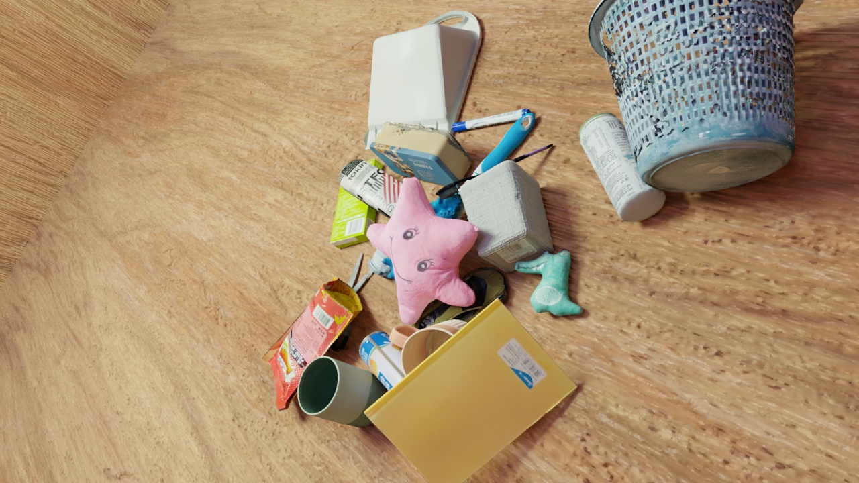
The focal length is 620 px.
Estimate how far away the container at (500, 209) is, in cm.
83.4
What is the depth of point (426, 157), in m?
0.971
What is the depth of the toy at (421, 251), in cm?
83.5
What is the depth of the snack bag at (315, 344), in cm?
99.7
